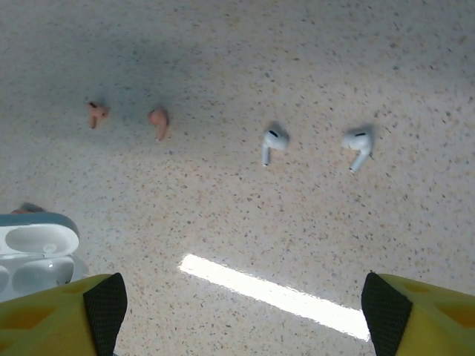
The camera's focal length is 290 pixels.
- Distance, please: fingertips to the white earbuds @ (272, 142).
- approx. 170mm
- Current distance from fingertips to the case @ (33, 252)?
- approx. 105mm
